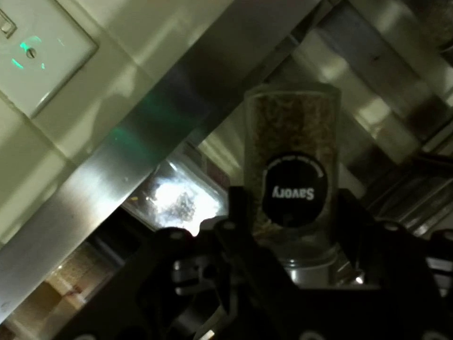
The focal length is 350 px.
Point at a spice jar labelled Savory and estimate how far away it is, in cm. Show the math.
Position in the image: (290, 162)
Edge pixels: (292, 84), (292, 265)
Size in the image = 265 - 84 = 181 px
Real size ~ 7.4 cm
Distance = focal length * real size / size in the image = 350 * 7.4 / 181 = 14.3 cm
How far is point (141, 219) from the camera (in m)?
0.181
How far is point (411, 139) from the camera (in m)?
0.220
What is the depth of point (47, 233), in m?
0.160
